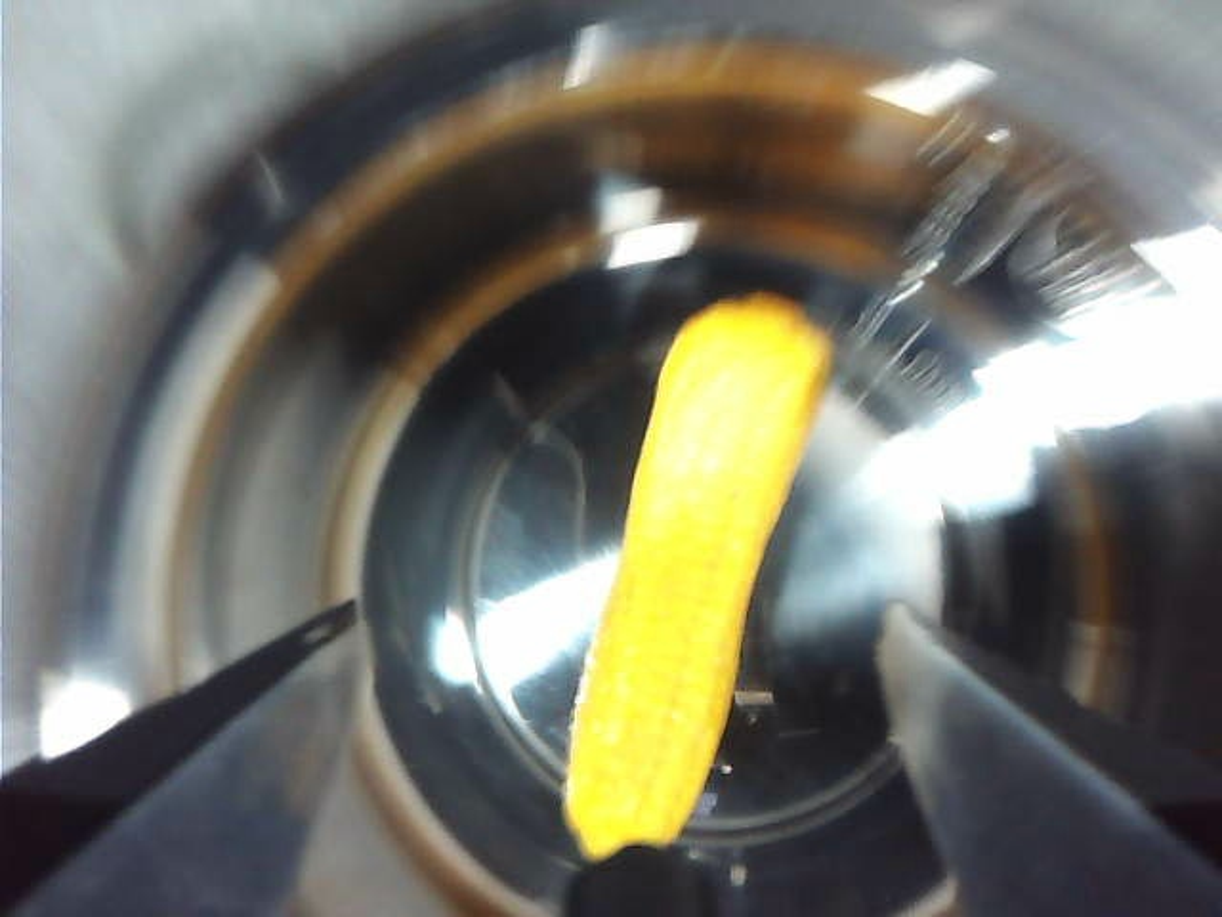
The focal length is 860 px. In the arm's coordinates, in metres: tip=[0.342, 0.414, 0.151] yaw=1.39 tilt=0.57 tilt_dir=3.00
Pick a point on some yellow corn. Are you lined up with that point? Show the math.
Yellow corn: pixel (705, 575)
Where the gripper would land: (628, 623)
Offset right in the image ≈ 0.015 m
Offset up in the image ≈ 0.010 m
Image right, in the arm's axes = (cos(yaw), sin(yaw)) = (cos(1.39), sin(1.39)) = (0.180, 0.984)
Image up, in the arm's axes = (-sin(yaw), cos(yaw)) = (-0.984, 0.180)
Move = offset right × image right + offset up × image up = 0.015 × (0.180, 0.984) + 0.010 × (-0.984, 0.180) = (-0.007, 0.017) m
Goal = tip + move = (0.342, 0.414) + (-0.007, 0.017) = (0.335, 0.431) m
Distance to move = √((-0.007)² + 0.017²) = 0.018 m
Lined up (within 0.02 m)? 0.018 < 0.02, so yes
